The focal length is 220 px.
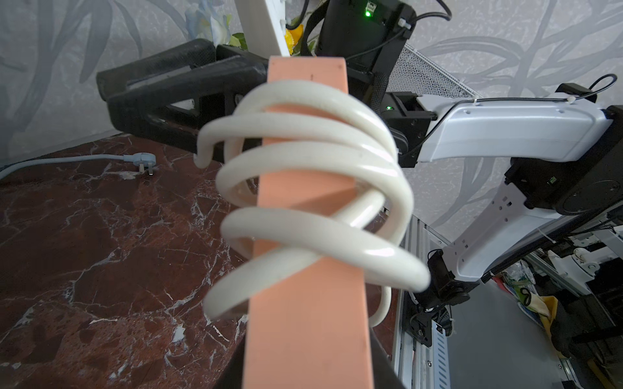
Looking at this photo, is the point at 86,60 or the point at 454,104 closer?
the point at 454,104

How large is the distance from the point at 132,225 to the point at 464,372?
0.711m

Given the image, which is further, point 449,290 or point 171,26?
point 171,26

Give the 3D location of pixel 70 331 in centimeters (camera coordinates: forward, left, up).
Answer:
(26.4, 29.1, -15.7)

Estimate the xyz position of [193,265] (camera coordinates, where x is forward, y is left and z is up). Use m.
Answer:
(0.371, 0.198, -0.115)

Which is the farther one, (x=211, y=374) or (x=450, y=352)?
(x=450, y=352)

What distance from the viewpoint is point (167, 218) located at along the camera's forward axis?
1.317 feet

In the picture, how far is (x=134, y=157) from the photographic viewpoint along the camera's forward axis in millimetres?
417

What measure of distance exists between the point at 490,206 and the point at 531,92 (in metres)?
0.382

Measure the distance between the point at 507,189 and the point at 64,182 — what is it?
28.12 inches

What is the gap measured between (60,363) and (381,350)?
380 millimetres

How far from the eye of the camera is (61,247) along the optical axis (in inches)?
12.18

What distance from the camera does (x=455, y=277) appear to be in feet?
1.393

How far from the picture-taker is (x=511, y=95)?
0.544m

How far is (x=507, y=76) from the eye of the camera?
1.746 ft

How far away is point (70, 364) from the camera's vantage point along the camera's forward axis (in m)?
0.248

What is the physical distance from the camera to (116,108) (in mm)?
108
